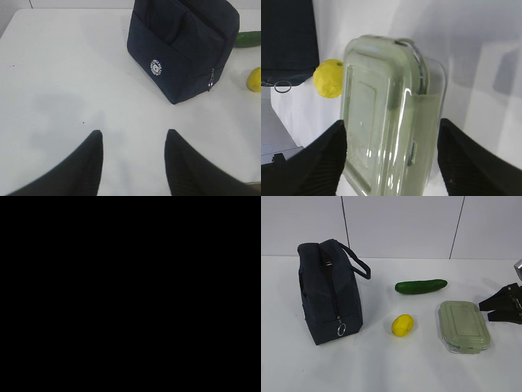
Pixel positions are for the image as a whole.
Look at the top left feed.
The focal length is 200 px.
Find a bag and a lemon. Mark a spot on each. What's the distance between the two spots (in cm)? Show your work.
Bag: at (183, 45), depth ≈ 35.6 cm
Lemon: at (254, 79), depth ≈ 46.4 cm
Offset in the image plane ≈ 19.7 cm
Depth offset = 46.4 - 35.6 = 10.8 cm
Total distance = √(offset in the image plane² + depth offset²) = √(19.7² + 10.8²) = 22.5 cm
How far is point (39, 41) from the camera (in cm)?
54.4
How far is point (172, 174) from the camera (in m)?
0.104
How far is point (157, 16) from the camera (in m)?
0.390
